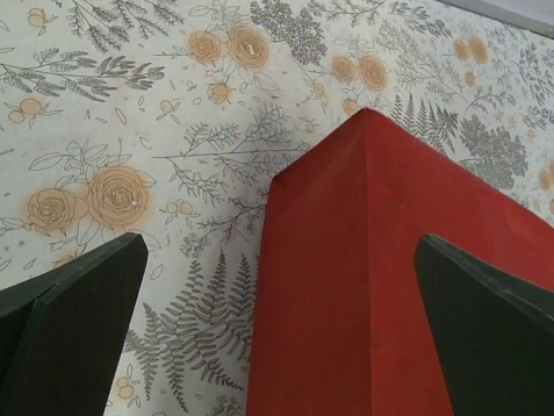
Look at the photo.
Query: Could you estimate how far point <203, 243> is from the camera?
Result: 33.3 centimetres
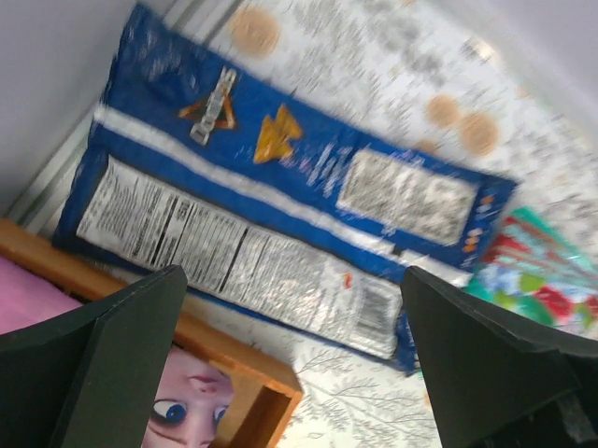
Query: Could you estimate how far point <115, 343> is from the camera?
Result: 9.6 centimetres
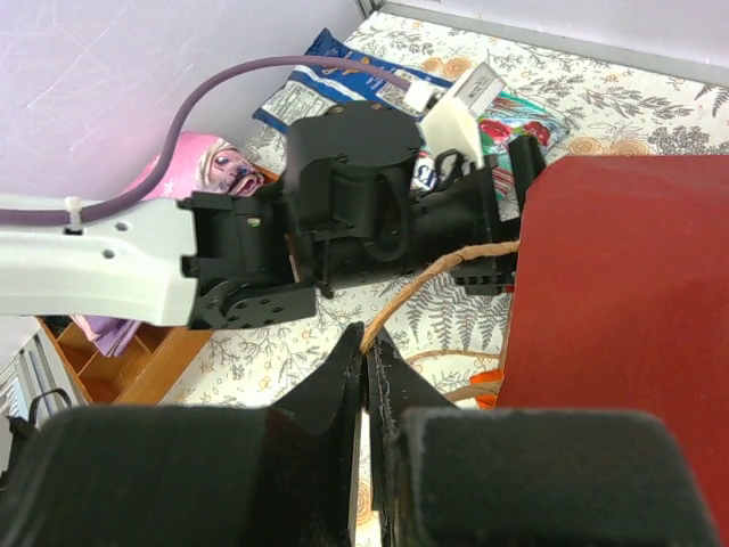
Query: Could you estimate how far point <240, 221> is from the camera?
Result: 25.9 centimetres
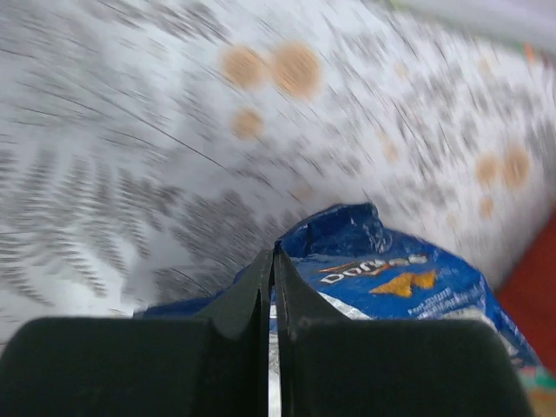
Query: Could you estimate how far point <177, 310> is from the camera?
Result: 23.4 centimetres
